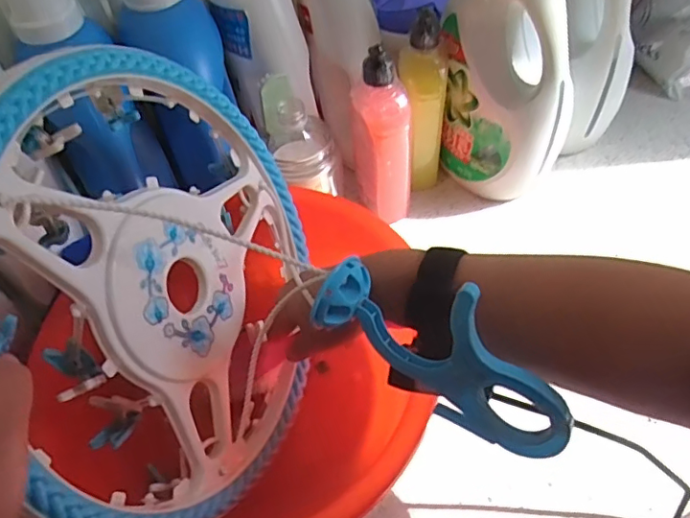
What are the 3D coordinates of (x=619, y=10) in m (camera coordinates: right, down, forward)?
(0.277, -0.251, 0.557)

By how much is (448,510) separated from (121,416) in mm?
282

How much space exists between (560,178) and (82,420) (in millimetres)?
601

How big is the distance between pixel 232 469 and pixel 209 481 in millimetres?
26

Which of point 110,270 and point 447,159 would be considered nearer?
point 110,270

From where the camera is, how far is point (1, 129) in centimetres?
28.6

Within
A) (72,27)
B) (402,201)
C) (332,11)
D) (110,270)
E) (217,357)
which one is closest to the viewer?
(110,270)

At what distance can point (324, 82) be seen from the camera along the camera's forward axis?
0.653 metres

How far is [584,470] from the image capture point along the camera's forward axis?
1.565 ft

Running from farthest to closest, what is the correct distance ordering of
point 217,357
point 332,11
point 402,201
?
point 402,201 > point 332,11 > point 217,357

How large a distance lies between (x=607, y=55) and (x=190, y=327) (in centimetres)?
50.9

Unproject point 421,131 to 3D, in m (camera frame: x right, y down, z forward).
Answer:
(0.087, -0.145, 0.632)

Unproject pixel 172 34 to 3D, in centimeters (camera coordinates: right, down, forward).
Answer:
(-16.9, -22.1, 54.4)

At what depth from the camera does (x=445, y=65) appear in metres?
0.587

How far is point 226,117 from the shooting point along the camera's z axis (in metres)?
0.466

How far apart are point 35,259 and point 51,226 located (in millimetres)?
80

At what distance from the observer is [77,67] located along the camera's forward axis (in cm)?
33.3

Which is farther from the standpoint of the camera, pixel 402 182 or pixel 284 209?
pixel 402 182

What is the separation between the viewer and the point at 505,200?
2.199ft

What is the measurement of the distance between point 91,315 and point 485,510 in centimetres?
35.5

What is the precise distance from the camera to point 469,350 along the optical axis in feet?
0.997

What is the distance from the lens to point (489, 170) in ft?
2.085

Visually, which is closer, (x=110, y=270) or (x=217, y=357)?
(x=110, y=270)
